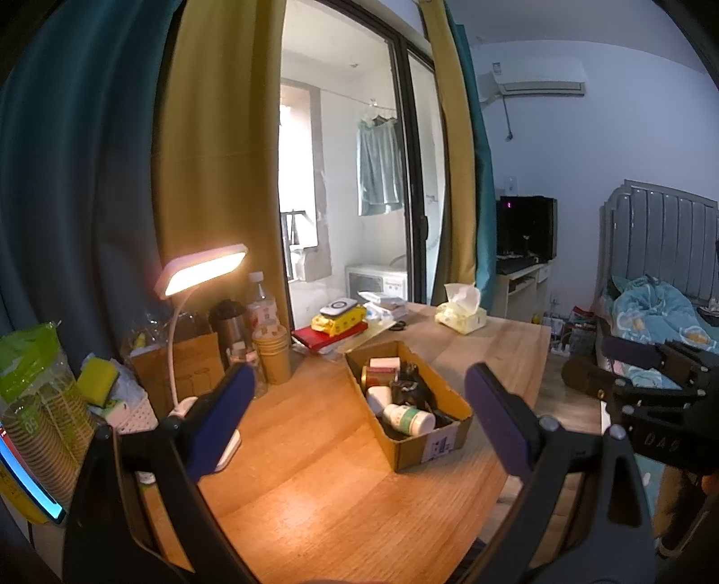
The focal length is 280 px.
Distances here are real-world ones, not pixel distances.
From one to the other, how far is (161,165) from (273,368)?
1.468ft

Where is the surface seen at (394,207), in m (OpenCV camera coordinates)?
(0.284, -0.623, 2.029)

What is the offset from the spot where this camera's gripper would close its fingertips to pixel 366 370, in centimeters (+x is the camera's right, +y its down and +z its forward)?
(1.6, 10.7, 33.9)

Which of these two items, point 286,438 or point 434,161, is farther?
point 434,161

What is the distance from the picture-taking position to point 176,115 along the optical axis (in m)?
0.357

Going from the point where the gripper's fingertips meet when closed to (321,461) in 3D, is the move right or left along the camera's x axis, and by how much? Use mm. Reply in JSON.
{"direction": "left", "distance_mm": 52}

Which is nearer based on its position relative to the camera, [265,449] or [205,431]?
[205,431]

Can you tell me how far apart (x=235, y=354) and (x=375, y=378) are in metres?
0.264

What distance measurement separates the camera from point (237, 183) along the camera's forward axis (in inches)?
21.11

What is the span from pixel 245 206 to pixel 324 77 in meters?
1.203

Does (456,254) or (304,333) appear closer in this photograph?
(304,333)

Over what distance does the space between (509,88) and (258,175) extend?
2.291m

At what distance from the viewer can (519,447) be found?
63 millimetres

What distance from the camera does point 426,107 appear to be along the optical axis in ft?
5.109

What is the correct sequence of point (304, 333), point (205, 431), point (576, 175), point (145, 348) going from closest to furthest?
point (205, 431), point (145, 348), point (304, 333), point (576, 175)

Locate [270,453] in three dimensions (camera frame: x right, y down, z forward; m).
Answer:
(-0.134, 0.252, 0.356)

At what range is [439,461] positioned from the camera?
32.2cm

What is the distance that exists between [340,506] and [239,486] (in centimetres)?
14.4

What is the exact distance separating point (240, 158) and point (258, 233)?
0.180 metres

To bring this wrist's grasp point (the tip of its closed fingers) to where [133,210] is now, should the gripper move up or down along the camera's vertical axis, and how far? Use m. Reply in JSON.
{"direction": "up", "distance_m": 0.166}

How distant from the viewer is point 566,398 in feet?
3.999

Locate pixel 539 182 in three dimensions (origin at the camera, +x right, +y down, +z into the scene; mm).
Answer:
(1457, -861, 1740)

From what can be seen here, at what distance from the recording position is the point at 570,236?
168.3 cm

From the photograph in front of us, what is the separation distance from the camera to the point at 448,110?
45.73 inches

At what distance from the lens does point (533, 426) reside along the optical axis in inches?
2.55

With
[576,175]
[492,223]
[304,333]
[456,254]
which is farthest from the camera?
[576,175]

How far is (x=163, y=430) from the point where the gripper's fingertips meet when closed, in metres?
0.092
